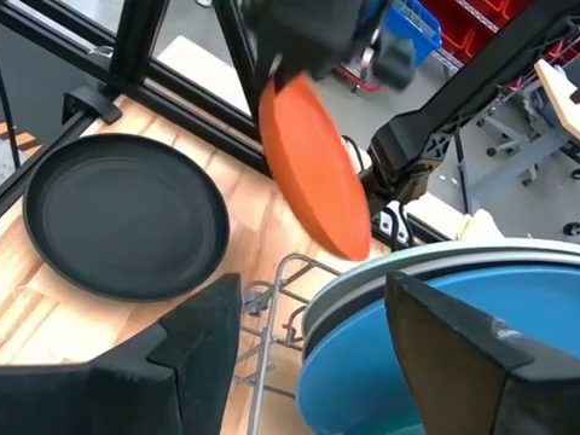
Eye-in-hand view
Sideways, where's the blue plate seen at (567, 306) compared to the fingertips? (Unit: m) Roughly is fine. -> Right 0.18 meters
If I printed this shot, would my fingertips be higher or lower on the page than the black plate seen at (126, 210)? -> Lower
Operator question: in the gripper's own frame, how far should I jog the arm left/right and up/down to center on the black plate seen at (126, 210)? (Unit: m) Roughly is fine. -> Left 0.17 meters, down 0.08 meters
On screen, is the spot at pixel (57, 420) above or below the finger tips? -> Below
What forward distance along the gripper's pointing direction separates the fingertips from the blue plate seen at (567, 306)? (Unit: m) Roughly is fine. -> 0.12 meters
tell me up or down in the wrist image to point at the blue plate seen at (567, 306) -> Down
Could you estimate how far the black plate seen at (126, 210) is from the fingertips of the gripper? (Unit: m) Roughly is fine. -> 0.34 meters
